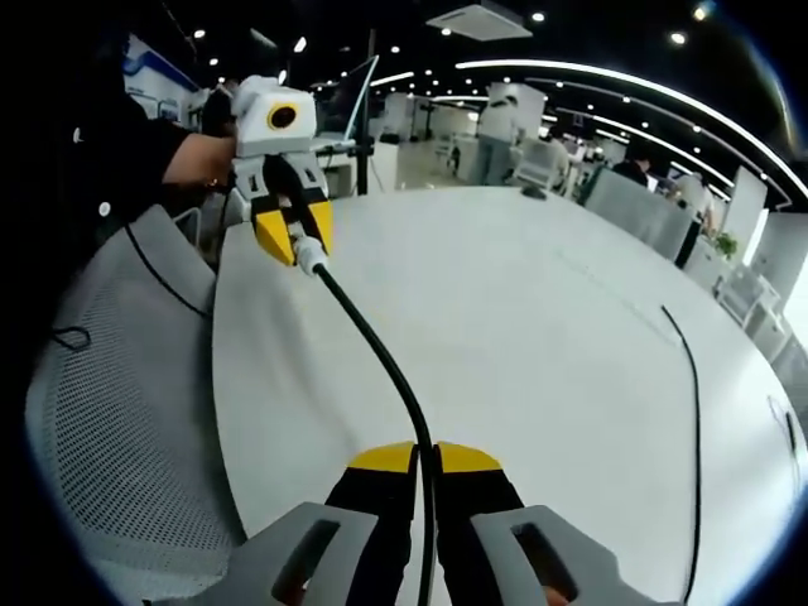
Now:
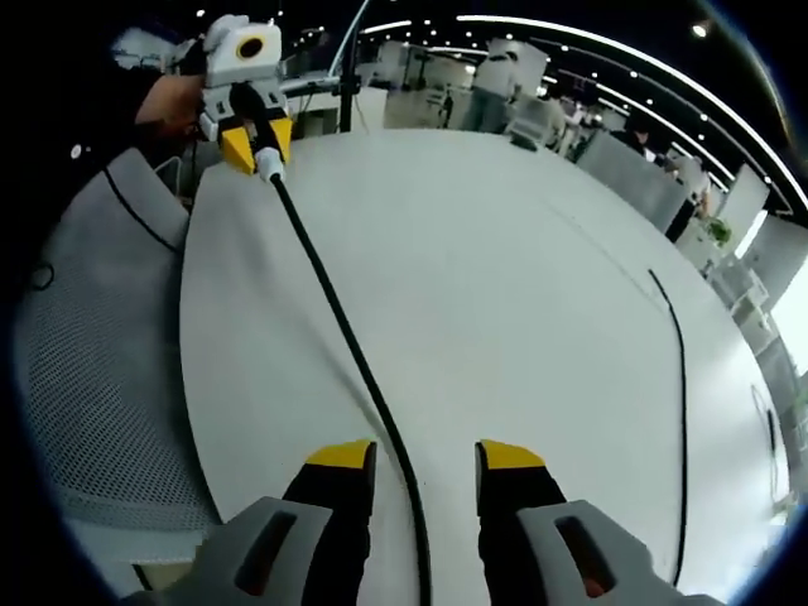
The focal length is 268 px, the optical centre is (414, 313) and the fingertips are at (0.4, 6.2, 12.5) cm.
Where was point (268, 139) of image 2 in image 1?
[308, 226]
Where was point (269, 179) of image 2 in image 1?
[312, 270]
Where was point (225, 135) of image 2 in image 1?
[259, 219]
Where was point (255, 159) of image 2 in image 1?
[294, 250]
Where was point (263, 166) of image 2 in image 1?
[303, 256]
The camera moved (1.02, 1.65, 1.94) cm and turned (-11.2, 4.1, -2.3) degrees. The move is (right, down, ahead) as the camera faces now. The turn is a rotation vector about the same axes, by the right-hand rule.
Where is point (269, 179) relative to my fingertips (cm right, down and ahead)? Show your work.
In image 1: (312, 270)
Lens distortion: too large to triangulate
Estimated depth ≈ 15.5 cm
Right of the camera ≈ -10.4 cm
Down from the camera ≈ -9.6 cm
Offset = (right, down, depth) - fingertips = (-10.4, -9.6, 15.5) - (0.4, 6.2, 12.5) = (-10.8, -15.8, 3.0) cm
Between the fingers? no
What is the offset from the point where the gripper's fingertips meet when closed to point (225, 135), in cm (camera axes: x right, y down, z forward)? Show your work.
In image 1: (259, 219)
Lens distortion: too large to triangulate
Estimated depth ≈ 13.6 cm
Right of the camera ≈ -15.0 cm
Down from the camera ≈ -14.1 cm
Offset = (right, down, depth) - fingertips = (-15.0, -14.1, 13.6) - (0.4, 6.2, 12.5) = (-15.4, -20.3, 1.1) cm
Between the fingers? no
